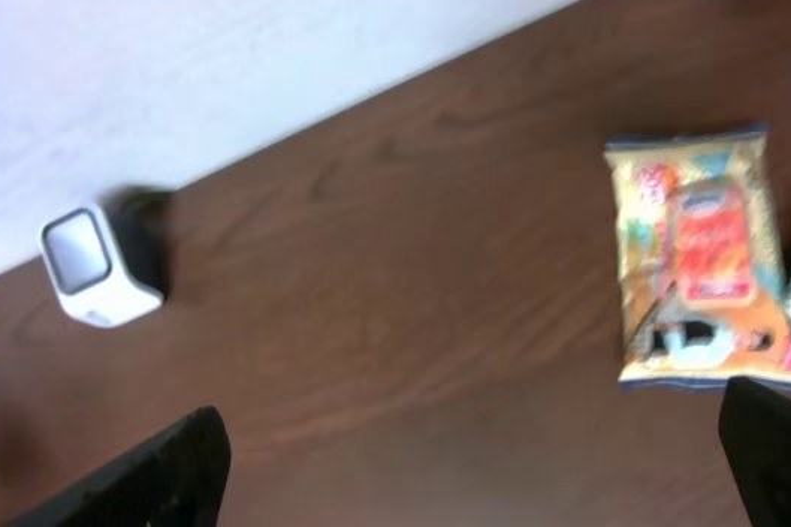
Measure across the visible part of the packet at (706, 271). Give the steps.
Actual span ≈ 20.6 cm
Edges: (698, 135), (713, 387)
Apparent span = √((713 − 698)² + (387 − 135)²) = 252 px
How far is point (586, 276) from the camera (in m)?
0.442
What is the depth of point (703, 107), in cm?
45.9
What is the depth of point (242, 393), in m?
0.505
